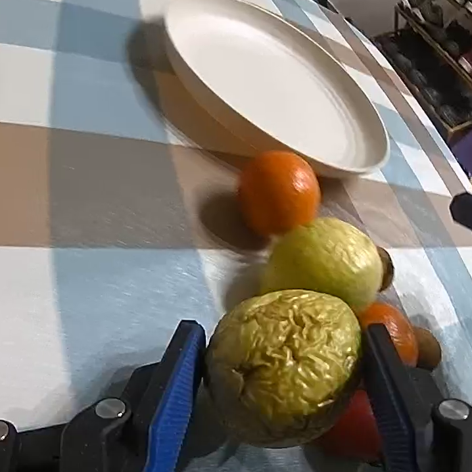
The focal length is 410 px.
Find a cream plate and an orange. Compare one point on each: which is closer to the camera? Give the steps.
Cream plate: pixel (258, 73), depth ≈ 33.6 cm
Orange: pixel (279, 196), depth ≈ 19.7 cm
Comparison: 19.7 < 33.6
Closer to the camera: orange
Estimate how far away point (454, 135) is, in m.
1.786
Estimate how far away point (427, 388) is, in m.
0.084
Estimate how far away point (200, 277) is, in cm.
19.0
